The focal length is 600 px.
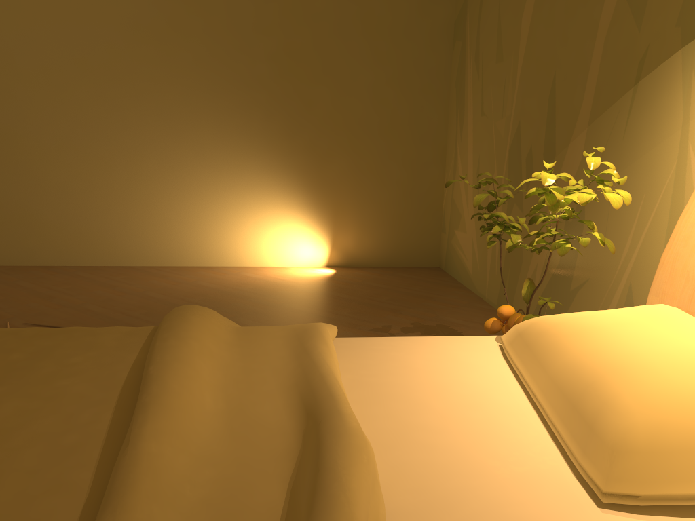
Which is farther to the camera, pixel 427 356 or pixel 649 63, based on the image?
pixel 649 63

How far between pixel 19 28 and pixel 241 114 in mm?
1534

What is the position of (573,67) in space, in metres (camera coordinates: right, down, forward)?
(1.00, -0.85, 2.66)

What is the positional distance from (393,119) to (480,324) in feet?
6.13

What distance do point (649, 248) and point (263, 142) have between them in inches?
114

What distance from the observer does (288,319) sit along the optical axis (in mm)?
3192

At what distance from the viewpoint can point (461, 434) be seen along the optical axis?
1.17m

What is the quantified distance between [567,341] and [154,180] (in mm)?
3555

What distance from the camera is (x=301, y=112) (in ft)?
14.2

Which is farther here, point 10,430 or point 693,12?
point 693,12

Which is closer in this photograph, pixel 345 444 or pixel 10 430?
pixel 345 444

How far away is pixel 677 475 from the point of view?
3.09 ft

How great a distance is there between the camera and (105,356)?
1413 mm

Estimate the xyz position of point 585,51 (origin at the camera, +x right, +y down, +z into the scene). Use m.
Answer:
(1.01, -0.89, 2.56)

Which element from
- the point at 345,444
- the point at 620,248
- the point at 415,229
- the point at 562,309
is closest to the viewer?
the point at 345,444

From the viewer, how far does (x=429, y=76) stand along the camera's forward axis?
4396 millimetres

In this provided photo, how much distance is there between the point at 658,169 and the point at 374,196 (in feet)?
8.52

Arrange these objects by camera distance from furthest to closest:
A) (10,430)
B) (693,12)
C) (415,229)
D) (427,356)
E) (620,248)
1. (415,229)
2. (620,248)
3. (693,12)
4. (427,356)
5. (10,430)

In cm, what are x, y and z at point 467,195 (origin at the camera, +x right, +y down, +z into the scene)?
(81, -44, 405)

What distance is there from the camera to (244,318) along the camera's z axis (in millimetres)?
3193

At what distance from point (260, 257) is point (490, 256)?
174cm

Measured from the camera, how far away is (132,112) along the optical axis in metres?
4.18

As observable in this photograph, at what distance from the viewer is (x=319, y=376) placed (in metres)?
1.22
